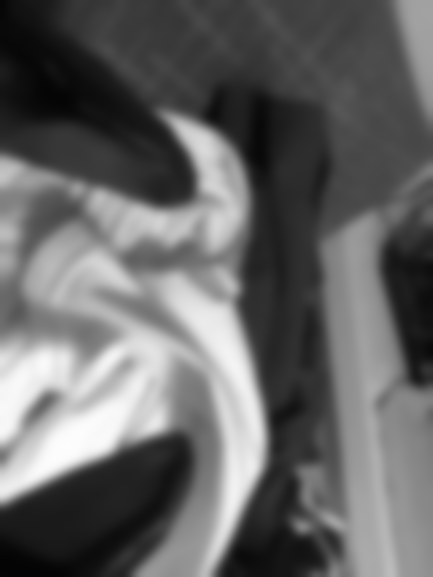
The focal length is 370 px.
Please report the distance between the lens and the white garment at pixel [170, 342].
11.9 cm
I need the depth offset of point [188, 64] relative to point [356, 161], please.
-13.0 cm
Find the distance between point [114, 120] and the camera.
6.3 cm
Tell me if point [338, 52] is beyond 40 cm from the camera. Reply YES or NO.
NO
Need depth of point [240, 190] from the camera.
18.1 cm
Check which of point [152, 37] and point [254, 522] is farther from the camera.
Point [254, 522]
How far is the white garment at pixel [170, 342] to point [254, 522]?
15.7 cm
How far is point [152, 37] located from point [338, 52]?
11.4 cm
